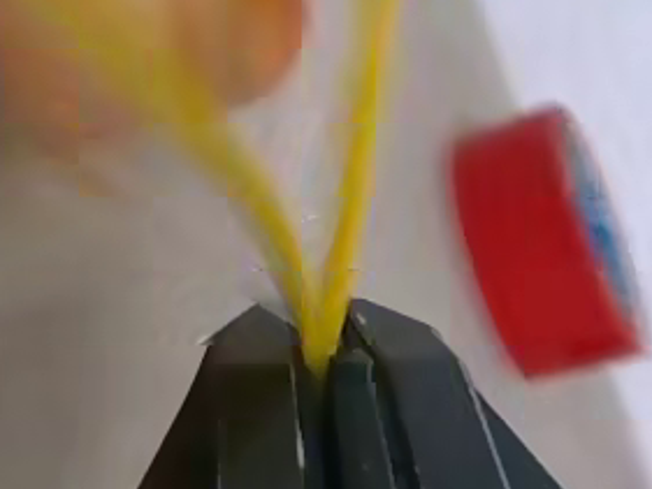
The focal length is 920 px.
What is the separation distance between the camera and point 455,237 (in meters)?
0.366

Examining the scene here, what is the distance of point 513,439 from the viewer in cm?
7.1

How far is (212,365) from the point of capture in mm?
75

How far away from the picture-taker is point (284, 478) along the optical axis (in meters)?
0.065

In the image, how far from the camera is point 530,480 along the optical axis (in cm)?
6.8

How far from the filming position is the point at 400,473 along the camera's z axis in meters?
0.068

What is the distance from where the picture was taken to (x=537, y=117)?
361 millimetres
